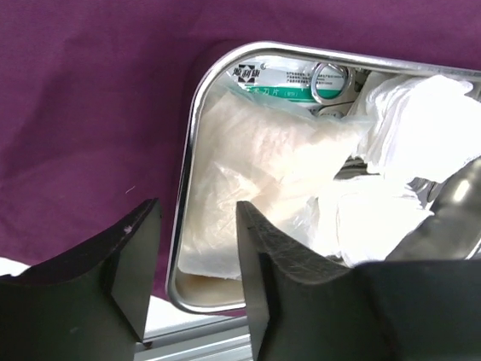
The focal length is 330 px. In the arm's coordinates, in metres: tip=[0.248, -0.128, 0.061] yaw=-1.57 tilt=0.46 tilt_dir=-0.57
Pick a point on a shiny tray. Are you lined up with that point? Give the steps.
Shiny tray: at (195, 294)
Spot straight below the gripper: (177, 157)
Offset right in the picture ≈ 0.001 m
Offset up in the picture ≈ -0.080 m
Picture right, in the arm's axes = (cos(yaw), sin(yaw)) = (cos(-1.57), sin(-1.57)) = (0.001, -1.000)
Picture up, in the arm's axes = (-sin(yaw), cos(yaw)) = (1.000, 0.001)
Move = offset right * picture right + offset up * picture up = 0.001 * (0.001, -1.000) + (-0.080) * (1.000, 0.001) = (-0.080, -0.001) m
Target = tip + move = (0.248, -0.128) + (-0.080, -0.001) = (0.168, -0.129) m
Length of the move = sqrt((-0.080)^2 + (-0.001)^2) = 0.080 m
Lined up (within 0.02 m)? 0.080 >= 0.02, so no
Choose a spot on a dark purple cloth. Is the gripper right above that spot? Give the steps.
Dark purple cloth: at (65, 58)
Spot straight below the gripper: (177, 157)
Offset right in the picture ≈ -0.049 m
Offset up in the picture ≈ 0.058 m
Picture right, in the arm's axes = (cos(yaw), sin(yaw)) = (cos(-1.57), sin(-1.57)) = (0.001, -1.000)
Picture up, in the arm's axes = (-sin(yaw), cos(yaw)) = (1.000, 0.001)
Move = offset right * picture right + offset up * picture up = -0.049 * (0.001, -1.000) + 0.058 * (1.000, 0.001) = (0.058, 0.049) m
Target = tip + move = (0.248, -0.128) + (0.058, 0.049) = (0.306, -0.079) m
Length of the move = sqrt(0.058^2 + 0.049^2) = 0.076 m
Lined up (within 0.02 m)? 0.076 >= 0.02, so no
